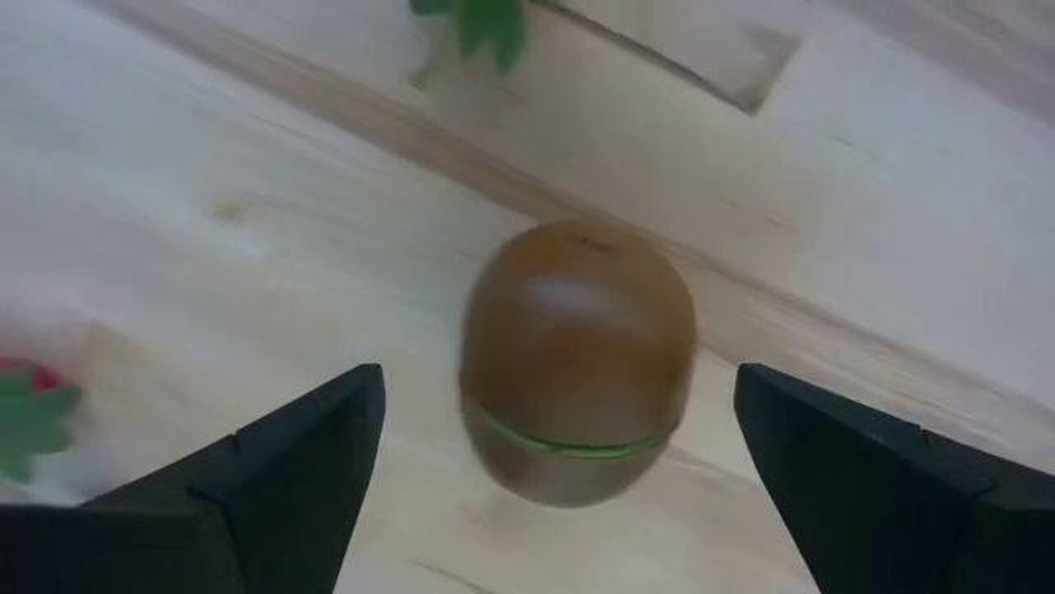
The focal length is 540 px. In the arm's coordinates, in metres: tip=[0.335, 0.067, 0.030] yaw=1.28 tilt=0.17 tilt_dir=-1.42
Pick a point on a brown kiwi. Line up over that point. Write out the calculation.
Brown kiwi: at (576, 362)
Where the gripper would land: (577, 389)
Error right in the image ~ 0.001 m
Error up in the image ~ 0.009 m
Image right, in the arm's axes = (cos(yaw), sin(yaw)) = (cos(1.28), sin(1.28)) = (0.287, 0.958)
Image up, in the arm's axes = (-sin(yaw), cos(yaw)) = (-0.958, 0.287)
Move = error right * image right + error up * image up = 0.001 * (0.287, 0.958) + 0.009 * (-0.958, 0.287) = (-0.008, 0.004) m
Goal = tip + move = (0.335, 0.067) + (-0.008, 0.004) = (0.327, 0.071) m
Length of the move = sqrt((-0.008)**2 + 0.004**2) = 0.009 m
Lined up before moving (within 0.02 m)? 0.009 < 0.02, so yes
